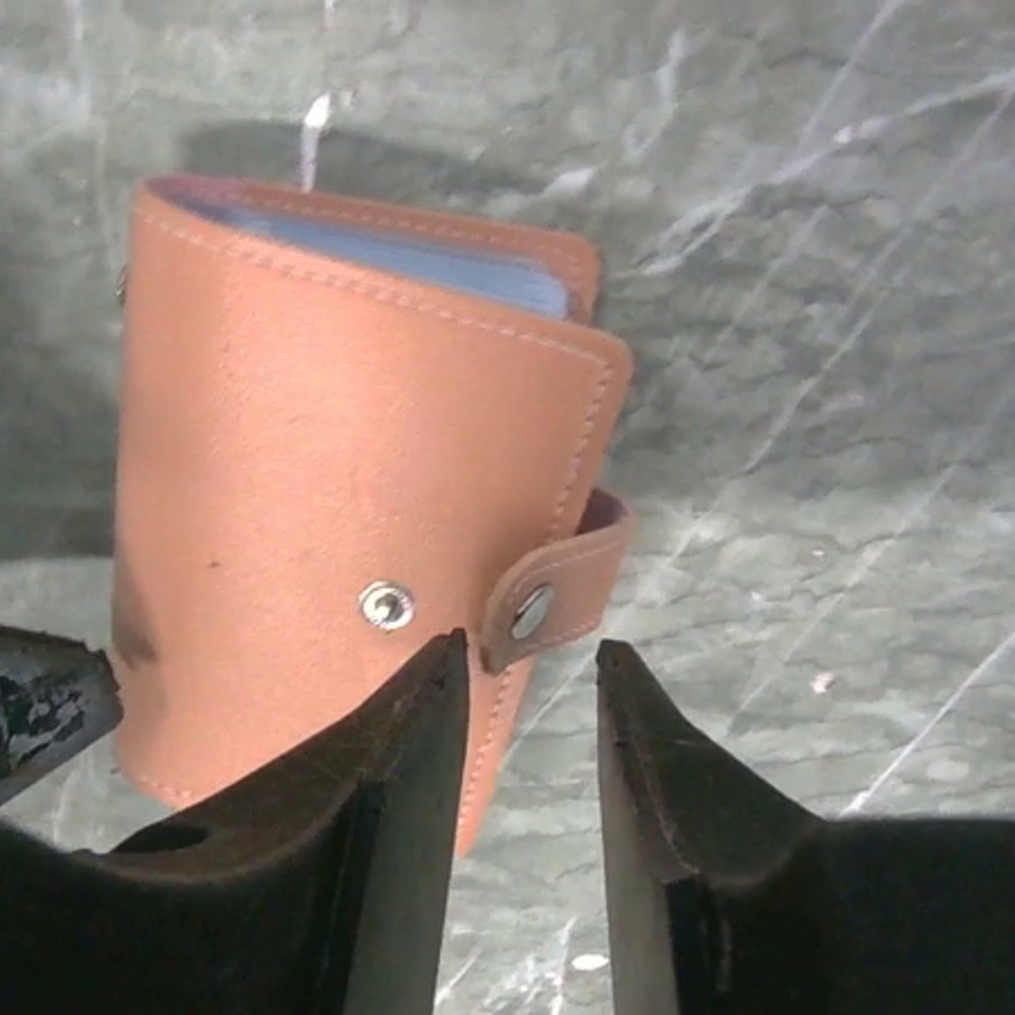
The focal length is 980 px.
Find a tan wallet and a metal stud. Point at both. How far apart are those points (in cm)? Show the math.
Tan wallet: pixel (371, 391), depth ≈ 14.2 cm
Metal stud: pixel (385, 600), depth ≈ 15.7 cm
Difference across the image ≈ 3.1 cm
Depth difference = 15.7 - 14.2 = 1.5 cm
Total distance = √(difference across the image² + depth difference²) = √(3.1² + 1.5²) = 3.4 cm
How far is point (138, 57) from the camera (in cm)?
14.7
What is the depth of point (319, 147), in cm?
15.4
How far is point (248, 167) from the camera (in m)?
0.155
